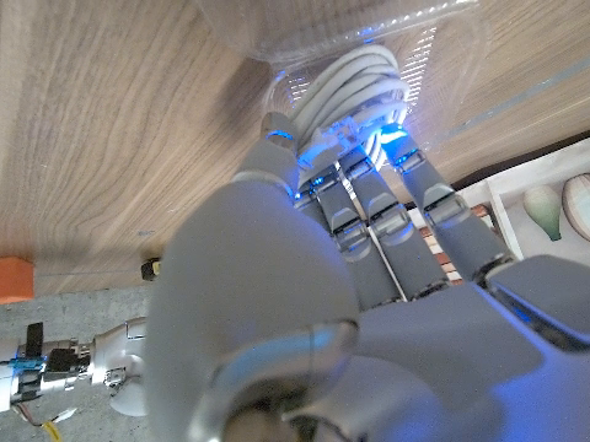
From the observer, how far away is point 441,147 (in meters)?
0.355

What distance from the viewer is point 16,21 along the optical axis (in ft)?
0.478

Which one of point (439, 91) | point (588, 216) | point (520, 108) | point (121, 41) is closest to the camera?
point (121, 41)

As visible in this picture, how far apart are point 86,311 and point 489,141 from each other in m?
0.969

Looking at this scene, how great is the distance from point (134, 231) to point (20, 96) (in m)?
0.270

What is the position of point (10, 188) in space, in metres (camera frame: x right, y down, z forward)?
(-0.258, -0.026, 0.273)

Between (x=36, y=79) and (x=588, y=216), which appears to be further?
(x=588, y=216)

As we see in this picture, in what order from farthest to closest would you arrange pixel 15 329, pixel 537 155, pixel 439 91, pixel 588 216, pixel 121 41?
1. pixel 15 329
2. pixel 537 155
3. pixel 588 216
4. pixel 439 91
5. pixel 121 41

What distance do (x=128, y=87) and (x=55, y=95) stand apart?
42mm

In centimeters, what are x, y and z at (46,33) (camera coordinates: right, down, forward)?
(-12.4, -8.6, 15.2)

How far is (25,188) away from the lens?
10.91 inches

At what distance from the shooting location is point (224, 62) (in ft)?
0.600

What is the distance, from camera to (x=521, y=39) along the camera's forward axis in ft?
0.667

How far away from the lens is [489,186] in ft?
1.439

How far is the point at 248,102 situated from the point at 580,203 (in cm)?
49.4

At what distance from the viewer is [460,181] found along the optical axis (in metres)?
0.489

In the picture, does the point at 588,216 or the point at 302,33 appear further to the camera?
the point at 588,216

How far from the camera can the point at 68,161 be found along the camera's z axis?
249 mm

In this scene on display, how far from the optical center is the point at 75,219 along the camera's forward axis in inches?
13.96

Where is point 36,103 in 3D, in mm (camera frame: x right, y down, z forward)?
(-163, -68, 191)

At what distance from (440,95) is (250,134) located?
0.180 meters

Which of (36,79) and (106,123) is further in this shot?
(106,123)

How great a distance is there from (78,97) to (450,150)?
0.397m
